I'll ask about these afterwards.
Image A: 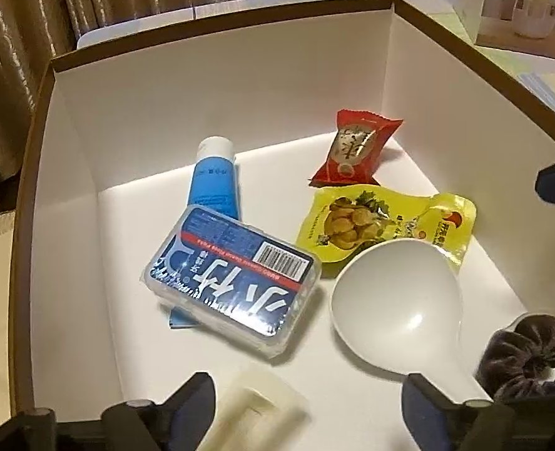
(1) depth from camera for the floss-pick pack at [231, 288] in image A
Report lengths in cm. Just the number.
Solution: 22.9
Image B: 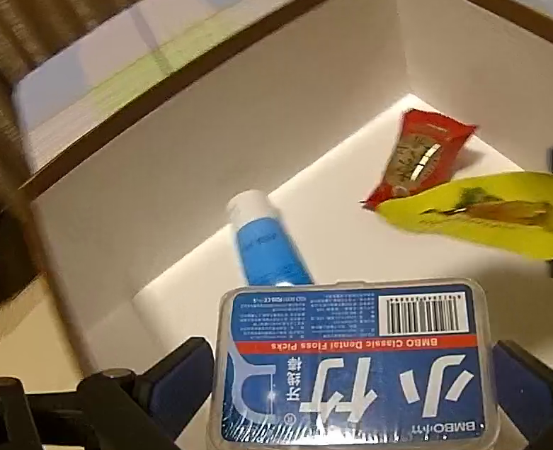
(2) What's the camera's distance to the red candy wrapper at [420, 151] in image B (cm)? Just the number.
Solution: 28.3
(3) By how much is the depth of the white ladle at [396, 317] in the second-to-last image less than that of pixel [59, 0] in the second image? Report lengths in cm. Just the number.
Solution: 92.4
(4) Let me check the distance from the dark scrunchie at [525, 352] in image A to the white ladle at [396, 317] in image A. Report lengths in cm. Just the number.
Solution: 7.3
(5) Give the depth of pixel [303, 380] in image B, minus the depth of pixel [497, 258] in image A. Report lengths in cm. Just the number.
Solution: -13.2
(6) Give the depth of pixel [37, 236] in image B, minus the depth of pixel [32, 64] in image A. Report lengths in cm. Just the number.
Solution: -95.6
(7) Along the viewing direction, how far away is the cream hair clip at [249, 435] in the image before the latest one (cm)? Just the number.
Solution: 21.1
